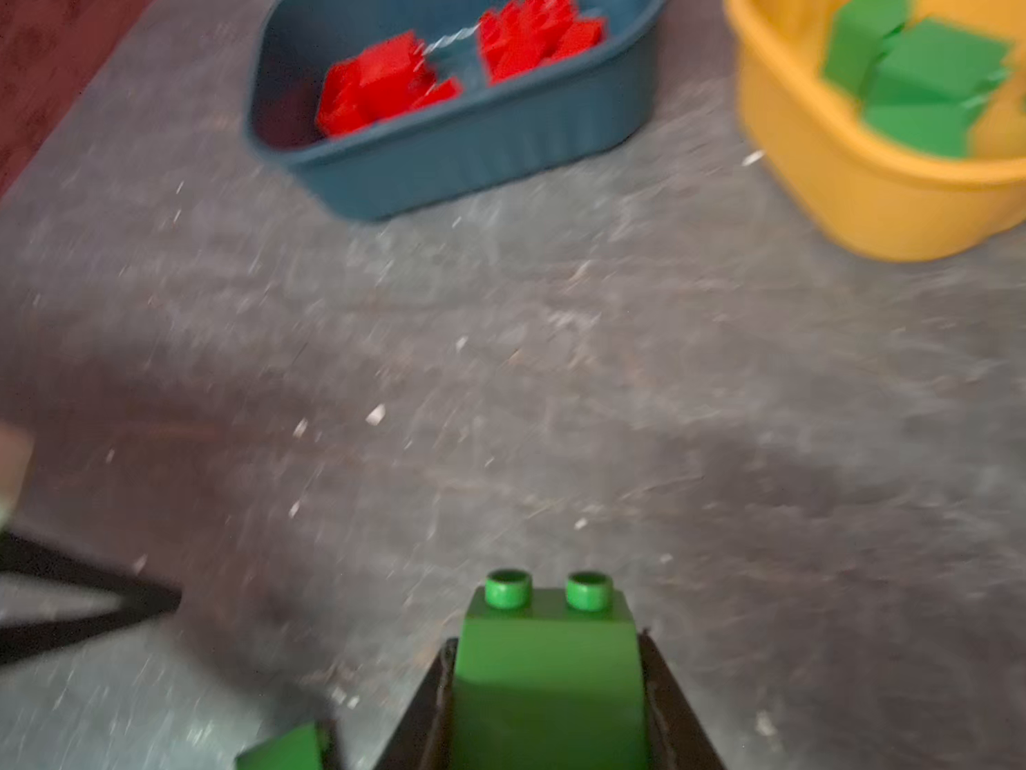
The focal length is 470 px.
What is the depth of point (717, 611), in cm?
18.5
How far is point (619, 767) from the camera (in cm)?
7.3
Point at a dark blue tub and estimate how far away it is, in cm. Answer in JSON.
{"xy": [515, 128], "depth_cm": 24.2}
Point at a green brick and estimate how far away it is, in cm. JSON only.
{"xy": [861, 36], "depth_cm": 21.8}
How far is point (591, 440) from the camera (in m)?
0.221
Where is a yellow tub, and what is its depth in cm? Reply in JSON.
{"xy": [902, 205], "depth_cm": 17.3}
